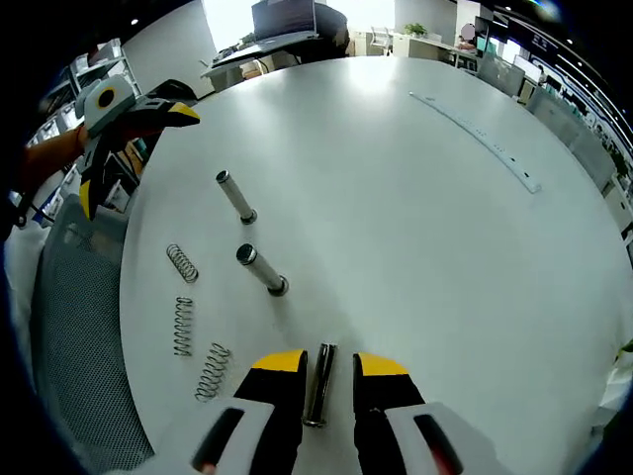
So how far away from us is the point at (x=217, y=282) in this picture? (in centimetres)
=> 16.6 cm
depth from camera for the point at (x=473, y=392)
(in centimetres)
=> 10.4 cm
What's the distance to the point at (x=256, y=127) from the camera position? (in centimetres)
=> 28.0 cm
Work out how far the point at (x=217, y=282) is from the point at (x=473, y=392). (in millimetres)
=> 231 mm
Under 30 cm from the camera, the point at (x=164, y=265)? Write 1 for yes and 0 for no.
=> 1
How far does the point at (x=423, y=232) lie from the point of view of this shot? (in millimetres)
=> 168 mm
